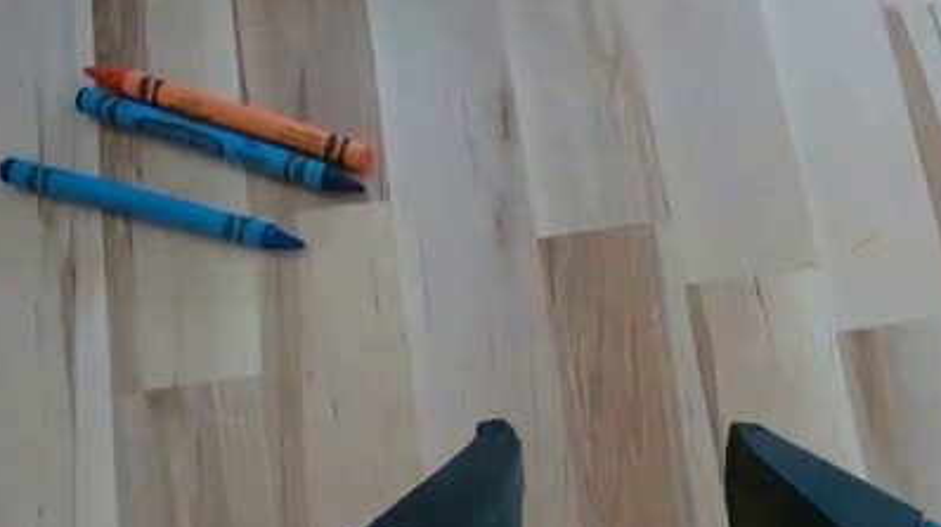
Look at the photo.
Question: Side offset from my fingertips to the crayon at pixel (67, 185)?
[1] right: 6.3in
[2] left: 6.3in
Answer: [2] left: 6.3in

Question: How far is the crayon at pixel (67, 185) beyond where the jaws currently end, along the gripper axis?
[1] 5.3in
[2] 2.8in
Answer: [1] 5.3in

